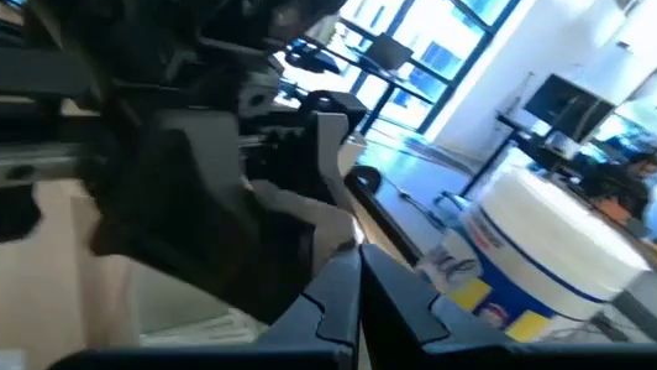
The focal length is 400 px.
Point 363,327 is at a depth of 3.6 inches.
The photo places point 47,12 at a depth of 5.9 inches.
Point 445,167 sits 191.3 inches from the camera.
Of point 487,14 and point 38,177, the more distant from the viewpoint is point 487,14.
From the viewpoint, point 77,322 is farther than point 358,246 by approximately 5.7 inches.
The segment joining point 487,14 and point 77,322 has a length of 196.0 inches.
